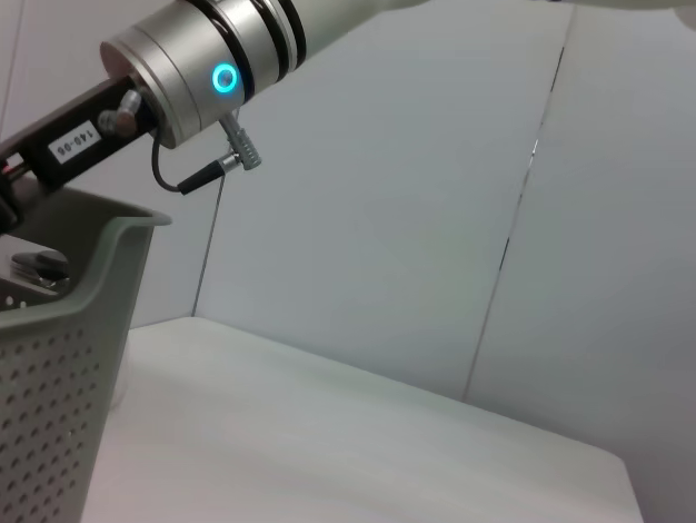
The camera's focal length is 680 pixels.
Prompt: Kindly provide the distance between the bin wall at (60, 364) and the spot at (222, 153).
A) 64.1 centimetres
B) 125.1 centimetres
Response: A) 64.1 centimetres

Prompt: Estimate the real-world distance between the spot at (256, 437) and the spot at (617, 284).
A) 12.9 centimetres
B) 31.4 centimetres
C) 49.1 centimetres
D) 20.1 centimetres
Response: C) 49.1 centimetres

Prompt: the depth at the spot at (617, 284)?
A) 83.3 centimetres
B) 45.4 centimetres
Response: A) 83.3 centimetres

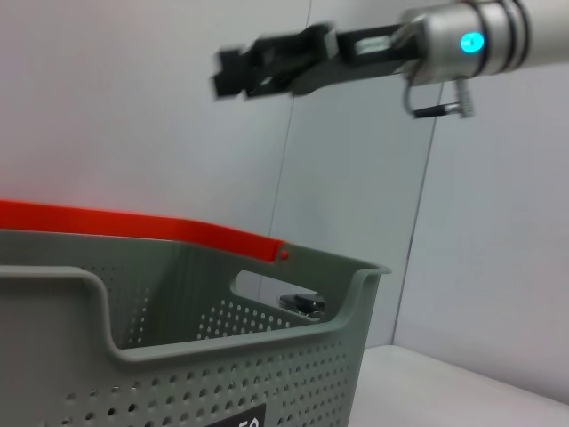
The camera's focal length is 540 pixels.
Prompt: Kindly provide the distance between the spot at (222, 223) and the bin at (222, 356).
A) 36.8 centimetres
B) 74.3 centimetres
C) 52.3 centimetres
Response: A) 36.8 centimetres

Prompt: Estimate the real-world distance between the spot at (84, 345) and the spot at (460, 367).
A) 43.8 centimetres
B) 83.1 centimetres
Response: B) 83.1 centimetres

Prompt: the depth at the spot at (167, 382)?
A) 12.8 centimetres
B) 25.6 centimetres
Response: B) 25.6 centimetres

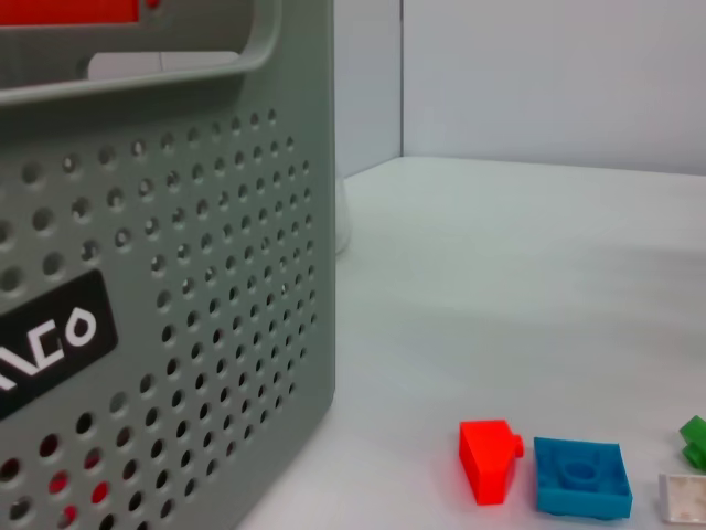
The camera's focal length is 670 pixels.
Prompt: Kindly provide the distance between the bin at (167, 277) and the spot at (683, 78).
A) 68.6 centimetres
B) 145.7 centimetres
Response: A) 68.6 centimetres

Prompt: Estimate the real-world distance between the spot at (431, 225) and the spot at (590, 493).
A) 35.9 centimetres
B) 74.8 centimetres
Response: A) 35.9 centimetres

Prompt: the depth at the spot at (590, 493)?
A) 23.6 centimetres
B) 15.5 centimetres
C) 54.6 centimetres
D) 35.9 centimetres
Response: A) 23.6 centimetres

